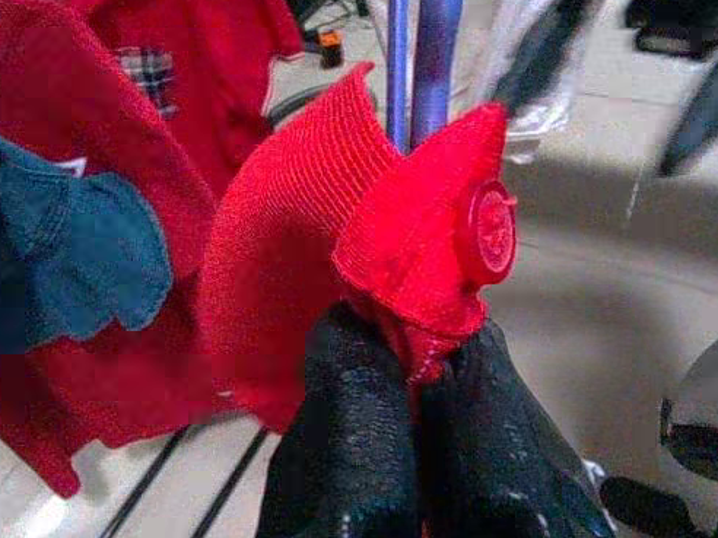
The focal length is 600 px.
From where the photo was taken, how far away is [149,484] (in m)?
0.96

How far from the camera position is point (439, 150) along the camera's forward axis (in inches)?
2.91

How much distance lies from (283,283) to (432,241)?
0.05 metres

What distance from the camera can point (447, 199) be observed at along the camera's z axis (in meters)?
0.07

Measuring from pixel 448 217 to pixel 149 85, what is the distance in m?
0.67

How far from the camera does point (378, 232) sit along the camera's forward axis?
0.07 meters

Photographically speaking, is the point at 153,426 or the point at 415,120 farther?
the point at 153,426

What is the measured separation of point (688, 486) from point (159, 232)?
62.7 cm

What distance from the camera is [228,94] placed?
70.3 centimetres

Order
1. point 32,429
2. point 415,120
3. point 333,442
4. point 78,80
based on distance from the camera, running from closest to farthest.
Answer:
point 333,442, point 415,120, point 78,80, point 32,429

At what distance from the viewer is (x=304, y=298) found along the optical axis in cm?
11.6

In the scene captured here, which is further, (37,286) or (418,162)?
(37,286)

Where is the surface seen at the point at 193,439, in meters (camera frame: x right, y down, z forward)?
(-0.279, 0.288, 0.995)

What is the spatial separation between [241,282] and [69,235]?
466mm

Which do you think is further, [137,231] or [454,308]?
[137,231]

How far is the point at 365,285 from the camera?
0.07 m

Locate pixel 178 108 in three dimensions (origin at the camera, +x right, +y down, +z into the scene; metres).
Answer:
(-0.210, -0.187, 0.697)

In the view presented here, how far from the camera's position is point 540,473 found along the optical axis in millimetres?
61

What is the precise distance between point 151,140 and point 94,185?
66 millimetres

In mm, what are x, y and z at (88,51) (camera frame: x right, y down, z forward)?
(-217, -174, 479)

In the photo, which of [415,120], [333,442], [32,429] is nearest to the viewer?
[333,442]

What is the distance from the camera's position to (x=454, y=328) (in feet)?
0.23

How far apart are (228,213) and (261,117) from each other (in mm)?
663
